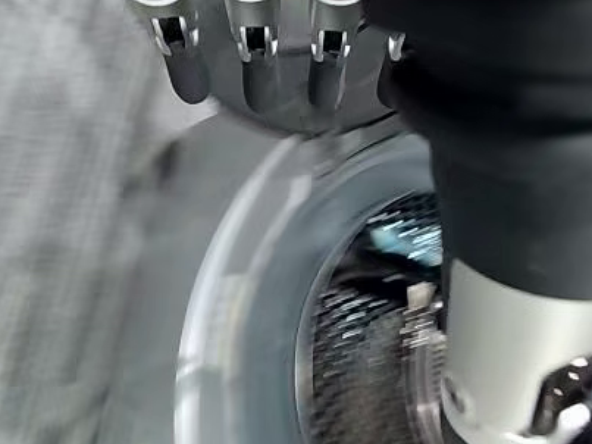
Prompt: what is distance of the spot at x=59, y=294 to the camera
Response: 59.6 centimetres

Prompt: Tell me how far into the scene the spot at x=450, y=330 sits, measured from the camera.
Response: 8.6 centimetres

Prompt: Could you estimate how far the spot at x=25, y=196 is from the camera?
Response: 57.6 centimetres

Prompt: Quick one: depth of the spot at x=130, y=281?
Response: 64.9 centimetres

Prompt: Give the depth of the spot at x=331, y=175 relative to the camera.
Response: 42.1 centimetres

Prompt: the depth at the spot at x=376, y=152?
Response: 38.1 centimetres

